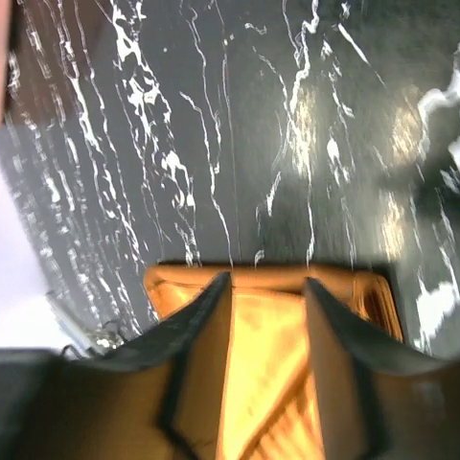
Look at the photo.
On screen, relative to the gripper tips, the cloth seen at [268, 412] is lower.
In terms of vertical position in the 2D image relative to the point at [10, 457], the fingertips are further up.
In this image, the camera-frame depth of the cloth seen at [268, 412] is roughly 29.8cm.
